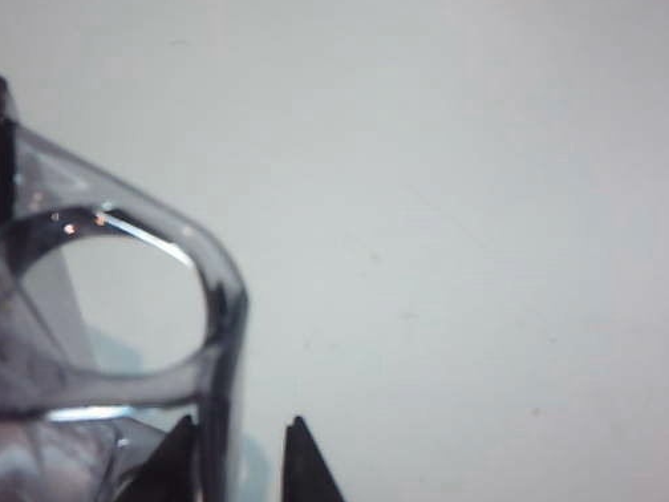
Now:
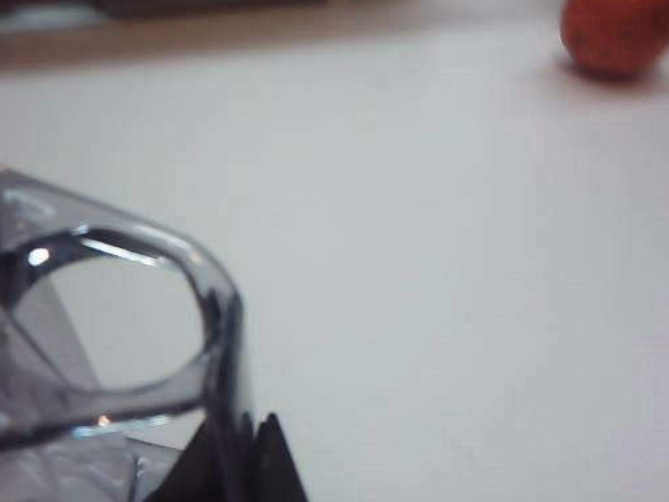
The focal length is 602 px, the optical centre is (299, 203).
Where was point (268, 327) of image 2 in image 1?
[171, 159]
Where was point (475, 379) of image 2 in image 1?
[393, 200]
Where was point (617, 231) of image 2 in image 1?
[545, 57]
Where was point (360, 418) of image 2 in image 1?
[271, 243]
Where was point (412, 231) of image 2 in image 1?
[332, 61]
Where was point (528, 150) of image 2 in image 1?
out of view
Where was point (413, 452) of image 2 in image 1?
[326, 271]
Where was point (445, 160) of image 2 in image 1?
out of view
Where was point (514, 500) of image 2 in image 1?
[428, 310]
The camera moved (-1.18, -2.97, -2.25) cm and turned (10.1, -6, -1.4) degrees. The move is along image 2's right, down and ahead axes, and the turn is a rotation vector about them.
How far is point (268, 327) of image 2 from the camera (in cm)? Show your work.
Match in image 1: (171, 159)
Lens distortion: small
With the camera's turn undone = (171, 159) rotated by (-10.1, 6, 1.4) degrees = (235, 263)
Parallax in y = 263 - 327 = -64 px
Pixels from centre = 263 - 203 = 60 px
Depth = (focal length * move down - pixels from centre * move ahead) / parallax = (602 * (-2.97) - 60 * (-2.25)) / (-64) = (-1787.94 - (-135)) / (-64) = -1652.94 / (-64) = 25.8 cm
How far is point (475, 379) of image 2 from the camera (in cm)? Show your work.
Match in image 1: (393, 200)
Lens distortion: small
With the camera's turn undone = (393, 200) rotated by (-10.1, 6, 1.4) degrees = (460, 312)
Parallax in y = 312 - 379 = -67 px
Pixels from centre = 312 - 203 = 109 px
Depth = (focal length * move down - pixels from centre * move ahead) / parallax = (602 * (-2.97) - 109 * (-2.25)) / (-67) = (-1787.94 - (-245.25)) / (-67) = -1542.69 / (-67) = 23.0 cm
